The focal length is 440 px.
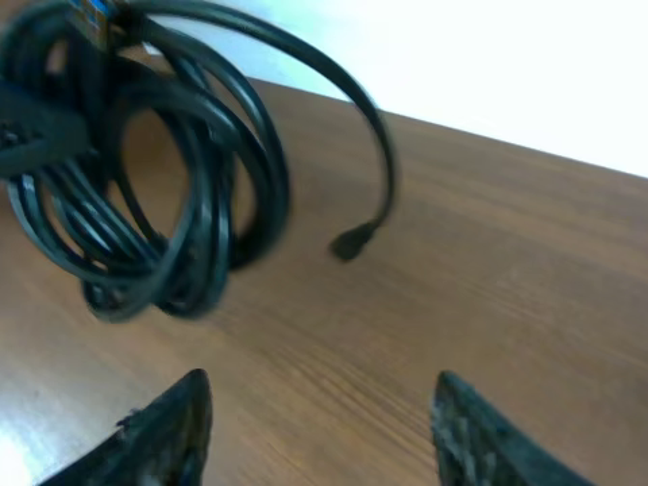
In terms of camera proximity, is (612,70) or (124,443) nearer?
(124,443)

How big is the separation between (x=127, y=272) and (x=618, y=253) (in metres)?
0.495

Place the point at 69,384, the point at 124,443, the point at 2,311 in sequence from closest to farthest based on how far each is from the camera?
the point at 124,443
the point at 69,384
the point at 2,311

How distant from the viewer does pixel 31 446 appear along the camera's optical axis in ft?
1.511

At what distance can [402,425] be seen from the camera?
404 mm

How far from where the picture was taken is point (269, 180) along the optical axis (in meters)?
0.139

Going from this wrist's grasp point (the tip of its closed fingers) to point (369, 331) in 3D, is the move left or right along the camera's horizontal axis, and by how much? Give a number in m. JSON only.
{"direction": "right", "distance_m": 0.049}

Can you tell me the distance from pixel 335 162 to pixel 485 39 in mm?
250

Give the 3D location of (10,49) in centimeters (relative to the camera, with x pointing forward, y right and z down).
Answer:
(14.8, -10.8, -6.7)

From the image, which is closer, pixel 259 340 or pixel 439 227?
pixel 259 340

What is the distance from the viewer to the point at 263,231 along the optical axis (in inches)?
5.78

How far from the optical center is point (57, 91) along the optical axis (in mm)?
160

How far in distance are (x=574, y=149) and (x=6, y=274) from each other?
0.806 m

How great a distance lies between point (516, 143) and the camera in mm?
599

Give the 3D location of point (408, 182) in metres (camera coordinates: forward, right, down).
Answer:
(0.595, 0.115, -0.081)

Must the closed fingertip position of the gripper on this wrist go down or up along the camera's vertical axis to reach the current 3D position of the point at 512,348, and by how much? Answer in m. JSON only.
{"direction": "down", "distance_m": 0.069}

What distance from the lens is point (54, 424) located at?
471 millimetres

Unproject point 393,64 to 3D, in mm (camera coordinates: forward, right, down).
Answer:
(627, 100, -257)

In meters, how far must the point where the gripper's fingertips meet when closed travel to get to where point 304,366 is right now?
0.376

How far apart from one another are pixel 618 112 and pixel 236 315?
0.492 meters

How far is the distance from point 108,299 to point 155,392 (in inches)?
13.40

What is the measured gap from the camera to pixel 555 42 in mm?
477

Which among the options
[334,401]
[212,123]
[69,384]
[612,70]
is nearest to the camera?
[212,123]

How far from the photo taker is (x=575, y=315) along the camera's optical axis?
1.437 feet

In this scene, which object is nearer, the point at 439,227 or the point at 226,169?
the point at 226,169

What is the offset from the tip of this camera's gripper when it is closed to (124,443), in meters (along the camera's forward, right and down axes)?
(-0.031, -0.028, -0.005)

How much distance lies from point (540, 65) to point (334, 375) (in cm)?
42.1
